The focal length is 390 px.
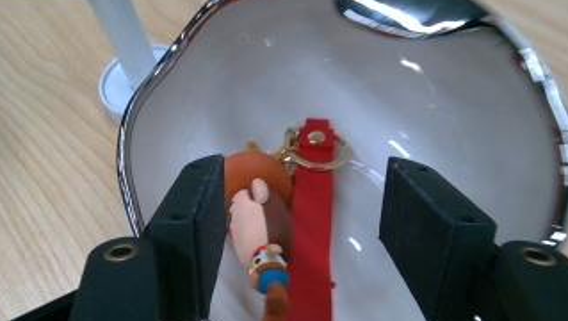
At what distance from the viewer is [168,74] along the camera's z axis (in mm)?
136

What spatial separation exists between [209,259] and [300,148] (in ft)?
0.336

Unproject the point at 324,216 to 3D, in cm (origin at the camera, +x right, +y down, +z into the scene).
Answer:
(1.6, 2.3, 15.5)

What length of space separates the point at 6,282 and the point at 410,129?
207mm

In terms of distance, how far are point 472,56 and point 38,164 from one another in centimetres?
22.9

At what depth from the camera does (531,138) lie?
10.4 cm

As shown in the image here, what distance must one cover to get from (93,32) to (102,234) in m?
0.159

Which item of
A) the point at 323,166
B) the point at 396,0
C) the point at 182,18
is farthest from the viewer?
the point at 182,18

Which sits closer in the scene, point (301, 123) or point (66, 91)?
point (301, 123)

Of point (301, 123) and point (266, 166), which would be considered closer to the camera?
point (266, 166)

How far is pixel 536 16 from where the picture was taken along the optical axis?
26.4cm

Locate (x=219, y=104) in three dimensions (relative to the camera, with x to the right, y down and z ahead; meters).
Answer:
(-0.026, -0.023, 0.158)

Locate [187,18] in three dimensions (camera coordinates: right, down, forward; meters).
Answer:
(-0.070, -0.102, 0.282)

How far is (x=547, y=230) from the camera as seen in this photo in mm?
96

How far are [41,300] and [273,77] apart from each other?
0.154 m

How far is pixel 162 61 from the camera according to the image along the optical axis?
0.443ft

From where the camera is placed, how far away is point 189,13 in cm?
28.5

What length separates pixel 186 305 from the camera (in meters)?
0.076

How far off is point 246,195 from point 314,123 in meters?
0.056

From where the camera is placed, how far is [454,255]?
0.074 metres

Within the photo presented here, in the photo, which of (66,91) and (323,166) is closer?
(323,166)

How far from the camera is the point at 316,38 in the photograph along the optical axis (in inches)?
5.99

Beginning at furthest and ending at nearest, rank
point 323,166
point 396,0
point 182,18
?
point 182,18, point 323,166, point 396,0
